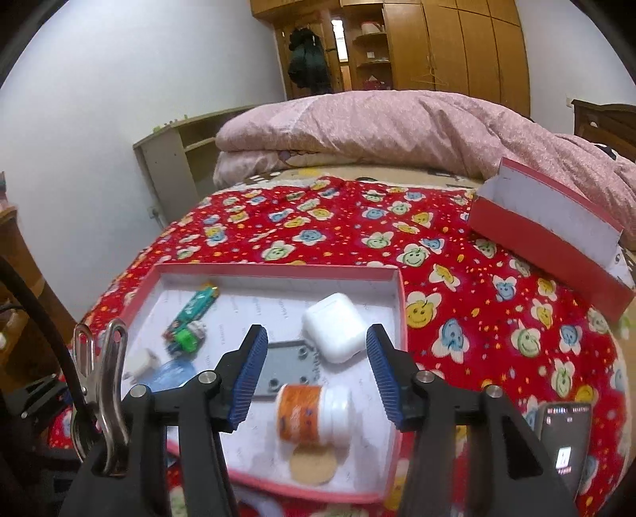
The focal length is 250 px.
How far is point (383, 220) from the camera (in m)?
0.331
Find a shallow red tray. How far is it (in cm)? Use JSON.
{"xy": [400, 302], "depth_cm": 18.0}
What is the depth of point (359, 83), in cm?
237.5
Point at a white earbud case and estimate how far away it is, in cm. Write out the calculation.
Location: (334, 326)
Endpoints: (312, 346), (359, 313)
Size in the image = √((359 - 312)² + (346 - 313)²) = 57 px
Actual size ≈ 4.5 cm
Distance = focal length × actual size / size in the image = 250 × 4.5 / 57 = 19.7 cm
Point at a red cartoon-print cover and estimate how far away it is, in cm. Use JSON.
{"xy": [496, 310], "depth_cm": 18.3}
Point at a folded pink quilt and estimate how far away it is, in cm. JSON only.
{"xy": [378, 127], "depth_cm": 55.3}
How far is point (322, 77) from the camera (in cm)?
222.4
